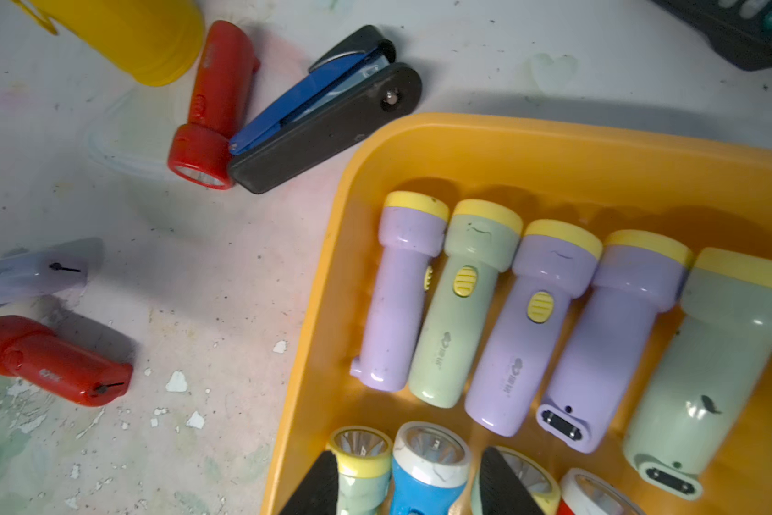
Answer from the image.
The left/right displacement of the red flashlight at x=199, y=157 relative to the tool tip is 16.0 cm left.
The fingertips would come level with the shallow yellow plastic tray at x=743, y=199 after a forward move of 10.0 cm.
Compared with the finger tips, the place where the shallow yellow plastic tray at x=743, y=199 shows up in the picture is higher.
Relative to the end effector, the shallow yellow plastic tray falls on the right.
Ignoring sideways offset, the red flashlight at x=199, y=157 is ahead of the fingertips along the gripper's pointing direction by 19.4 cm.
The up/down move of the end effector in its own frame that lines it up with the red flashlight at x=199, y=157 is 6.3 cm up.
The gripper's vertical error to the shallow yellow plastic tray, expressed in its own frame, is 5.4 cm up.
